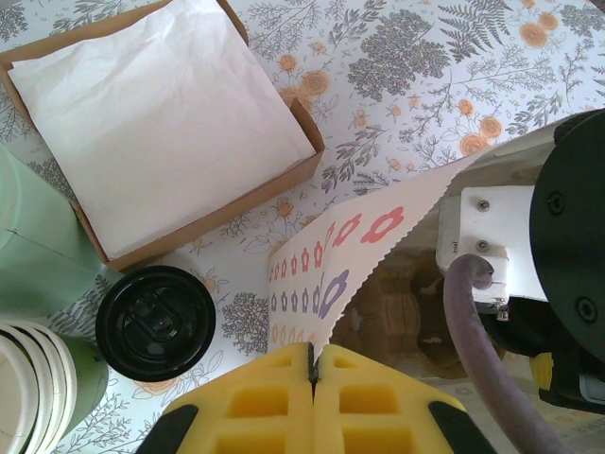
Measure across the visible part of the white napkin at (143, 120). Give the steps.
Real span ≈ 19.5 cm
Opposite edges: (60, 166), (255, 59)
Span in pixels = √((255 - 60)² + (166 - 59)²) = 222 px
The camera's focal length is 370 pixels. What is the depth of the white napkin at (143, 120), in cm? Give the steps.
Depth = focal length × real span / span in pixels = 370 × 19.5 / 222 = 32.5 cm
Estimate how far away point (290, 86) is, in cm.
41.3
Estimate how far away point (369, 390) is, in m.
0.071
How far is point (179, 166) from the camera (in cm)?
31.9
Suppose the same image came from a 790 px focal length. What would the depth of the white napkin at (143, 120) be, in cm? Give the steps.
Depth = focal length × real span / span in pixels = 790 × 19.5 / 222 = 69.4 cm
